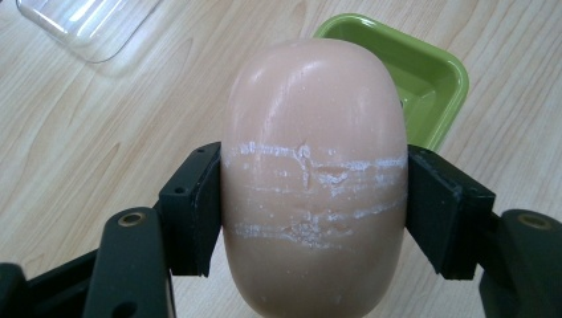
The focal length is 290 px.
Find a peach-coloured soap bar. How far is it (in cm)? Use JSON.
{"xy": [314, 159], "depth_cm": 7.0}
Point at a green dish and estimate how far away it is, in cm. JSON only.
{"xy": [428, 72], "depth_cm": 17.4}
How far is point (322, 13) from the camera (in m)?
0.221
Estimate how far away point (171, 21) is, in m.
0.238
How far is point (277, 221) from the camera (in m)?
0.072
